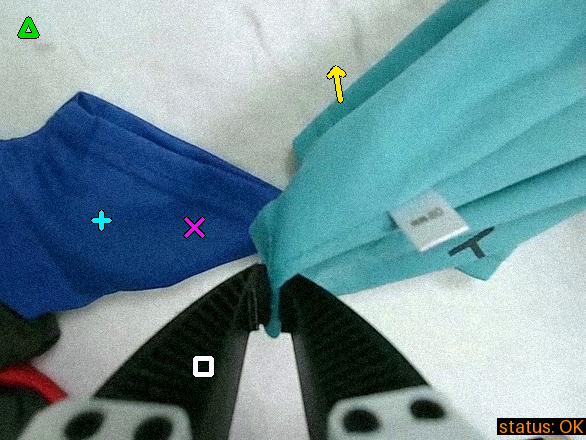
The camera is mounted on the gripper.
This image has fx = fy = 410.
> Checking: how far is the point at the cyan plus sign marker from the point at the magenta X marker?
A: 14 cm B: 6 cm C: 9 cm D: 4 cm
D
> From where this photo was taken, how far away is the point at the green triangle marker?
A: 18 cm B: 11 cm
A
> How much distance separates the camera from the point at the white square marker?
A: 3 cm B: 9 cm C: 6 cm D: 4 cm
B
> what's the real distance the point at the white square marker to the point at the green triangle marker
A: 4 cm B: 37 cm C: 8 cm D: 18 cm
D
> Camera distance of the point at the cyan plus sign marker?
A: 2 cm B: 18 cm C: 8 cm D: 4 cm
B
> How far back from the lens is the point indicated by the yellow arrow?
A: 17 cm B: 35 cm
A
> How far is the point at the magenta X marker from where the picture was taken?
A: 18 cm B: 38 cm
A
